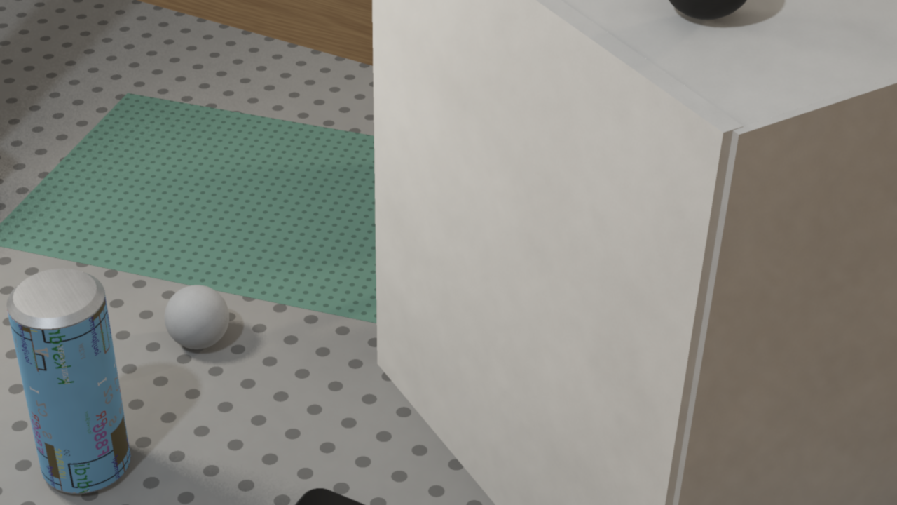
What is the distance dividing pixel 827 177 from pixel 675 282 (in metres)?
0.08

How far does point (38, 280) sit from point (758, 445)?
0.40 m

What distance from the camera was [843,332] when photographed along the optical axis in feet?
2.17

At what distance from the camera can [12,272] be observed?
39.86 inches

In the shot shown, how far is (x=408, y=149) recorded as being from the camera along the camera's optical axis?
79.8cm

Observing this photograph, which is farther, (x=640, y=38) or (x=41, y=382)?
(x=41, y=382)

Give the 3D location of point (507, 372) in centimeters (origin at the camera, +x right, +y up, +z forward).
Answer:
(3.2, -6.6, 77.1)

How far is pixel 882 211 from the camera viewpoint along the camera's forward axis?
0.62 m

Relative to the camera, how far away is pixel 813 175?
58.3 centimetres

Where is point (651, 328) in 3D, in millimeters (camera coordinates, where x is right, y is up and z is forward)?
(91, -34, 630)

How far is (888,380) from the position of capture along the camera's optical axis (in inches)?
27.83

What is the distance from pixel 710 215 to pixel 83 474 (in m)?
0.43

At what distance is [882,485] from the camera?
765 millimetres

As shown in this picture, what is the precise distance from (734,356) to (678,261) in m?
0.06

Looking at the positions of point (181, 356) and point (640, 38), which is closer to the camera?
point (640, 38)

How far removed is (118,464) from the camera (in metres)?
0.84

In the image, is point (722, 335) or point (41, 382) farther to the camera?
point (41, 382)

